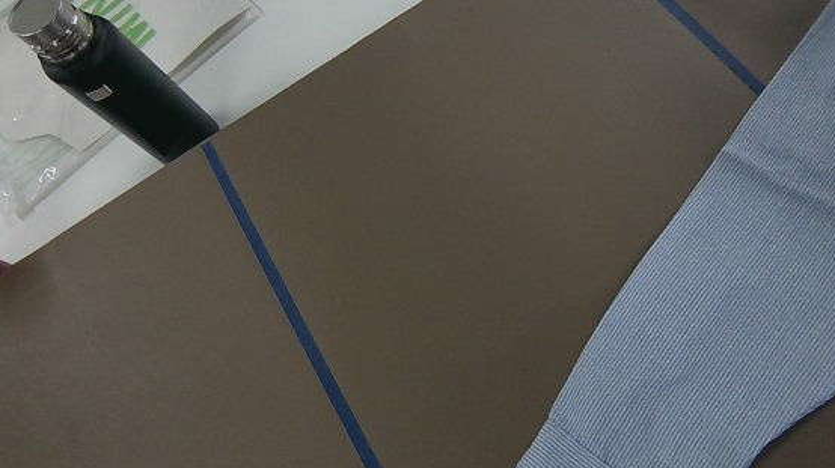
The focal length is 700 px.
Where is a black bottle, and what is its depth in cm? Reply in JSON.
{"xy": [85, 54], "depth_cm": 57.0}
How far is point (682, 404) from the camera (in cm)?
47.1
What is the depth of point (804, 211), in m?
0.505
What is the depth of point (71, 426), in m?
0.550
